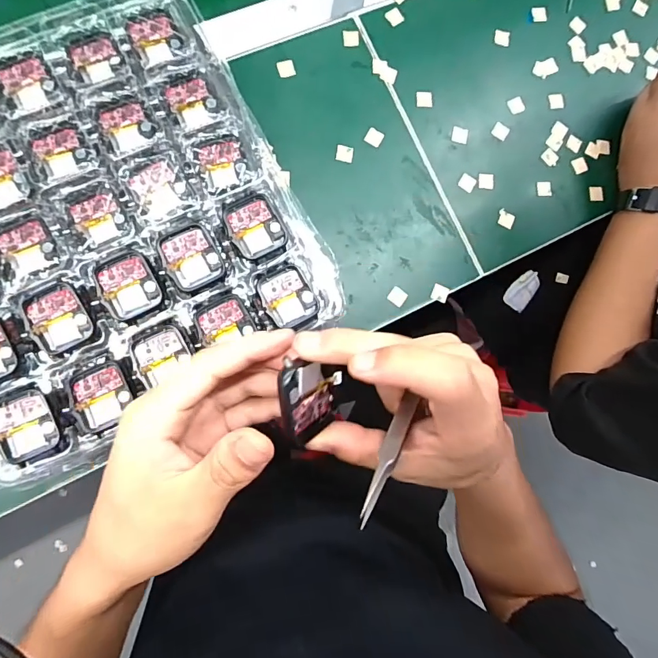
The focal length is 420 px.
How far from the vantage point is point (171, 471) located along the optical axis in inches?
7.81

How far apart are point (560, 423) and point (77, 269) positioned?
1.505 feet

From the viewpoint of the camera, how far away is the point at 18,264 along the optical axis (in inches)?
11.47

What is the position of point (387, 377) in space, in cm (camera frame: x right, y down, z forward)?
(2.4, 2.0, 17.2)

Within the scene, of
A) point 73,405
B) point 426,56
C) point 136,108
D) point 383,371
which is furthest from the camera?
point 426,56

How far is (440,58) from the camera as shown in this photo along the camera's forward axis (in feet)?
1.472

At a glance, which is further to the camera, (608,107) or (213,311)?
(608,107)

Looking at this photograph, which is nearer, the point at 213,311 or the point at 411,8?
the point at 213,311

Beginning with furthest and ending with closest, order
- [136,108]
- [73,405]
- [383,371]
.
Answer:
[136,108] > [73,405] > [383,371]

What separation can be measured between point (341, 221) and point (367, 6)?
230 mm

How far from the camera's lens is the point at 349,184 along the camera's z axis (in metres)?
0.421

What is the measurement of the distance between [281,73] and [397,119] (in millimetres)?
125

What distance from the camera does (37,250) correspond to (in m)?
0.296

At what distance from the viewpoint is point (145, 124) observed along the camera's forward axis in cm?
31.1

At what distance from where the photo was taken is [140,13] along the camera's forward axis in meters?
0.316

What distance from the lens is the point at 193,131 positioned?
0.316m

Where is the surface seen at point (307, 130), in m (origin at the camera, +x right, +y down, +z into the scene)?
(-0.021, -0.198, 0.419)

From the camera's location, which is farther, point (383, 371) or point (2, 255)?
point (2, 255)

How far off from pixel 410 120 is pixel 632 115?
0.746ft

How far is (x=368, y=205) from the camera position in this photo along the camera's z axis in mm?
422

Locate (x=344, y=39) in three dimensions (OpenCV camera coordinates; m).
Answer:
(0.016, -0.295, 0.430)

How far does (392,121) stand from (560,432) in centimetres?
36.5

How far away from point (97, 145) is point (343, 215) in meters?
0.214
